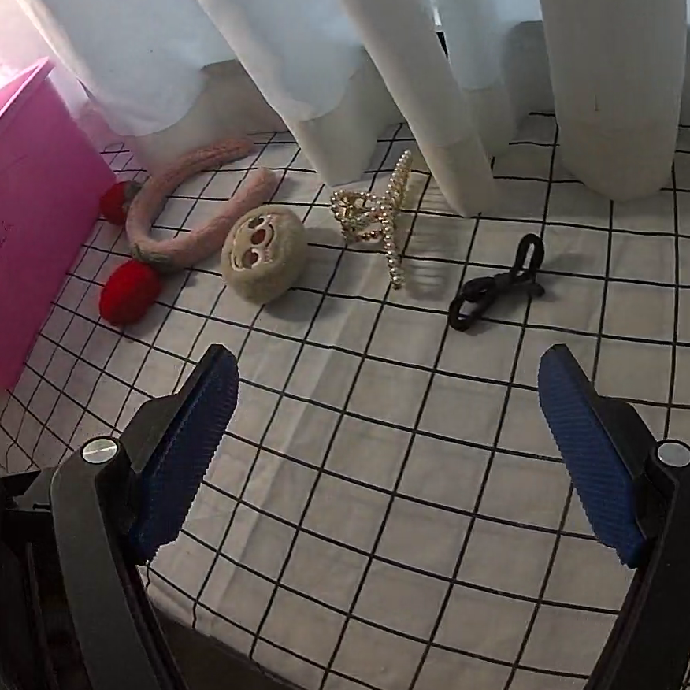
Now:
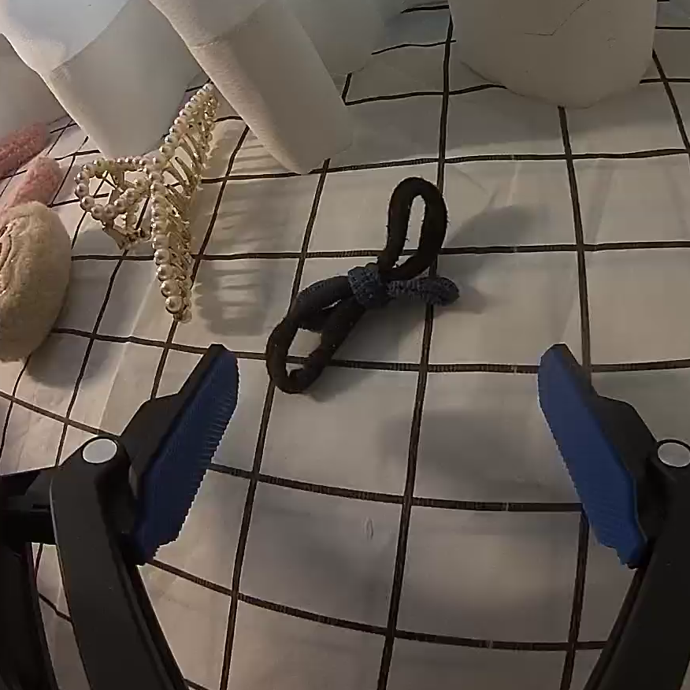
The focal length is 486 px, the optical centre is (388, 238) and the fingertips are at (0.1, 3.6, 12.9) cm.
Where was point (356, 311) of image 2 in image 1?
[495, 294]
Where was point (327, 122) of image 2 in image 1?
[485, 190]
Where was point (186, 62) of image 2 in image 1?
[381, 124]
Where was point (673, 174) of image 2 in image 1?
[664, 247]
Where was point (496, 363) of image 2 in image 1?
[558, 327]
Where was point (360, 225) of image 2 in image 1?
[498, 252]
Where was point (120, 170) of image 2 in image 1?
[355, 198]
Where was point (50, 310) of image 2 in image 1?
[293, 275]
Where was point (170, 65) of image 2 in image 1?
[370, 124]
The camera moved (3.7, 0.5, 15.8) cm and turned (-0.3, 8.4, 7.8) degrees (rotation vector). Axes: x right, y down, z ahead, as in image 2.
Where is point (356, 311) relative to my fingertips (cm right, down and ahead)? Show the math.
Match in image 1: (495, 294)
Lens distortion: too large to triangulate
Depth: about 14.3 cm
Right of the camera = (x - centre x) * depth / focal length = (356 - 388) * 14.3 / 486 = -0.9 cm
Down from the camera = (y - centre y) * depth / focal length = (311 - 238) * 14.3 / 486 = 2.1 cm
From the fingertips = (right, down, depth) - fingertips = (-0.9, 2.1, 14.3) - (0.1, 3.6, 12.9) = (-1.0, -1.5, 1.4) cm
Between the fingers? no
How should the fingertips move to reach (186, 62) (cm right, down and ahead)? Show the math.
Match in image 1: (381, 124)
Lens distortion: too large to triangulate
Depth: about 26.2 cm
Right of the camera: about -12.2 cm
Down from the camera: about -10.6 cm
From the fingertips = (right, down, depth) - fingertips = (-12.2, -10.6, 26.2) - (0.1, 3.6, 12.9) = (-12.3, -14.2, 13.3) cm
Between the fingers? no
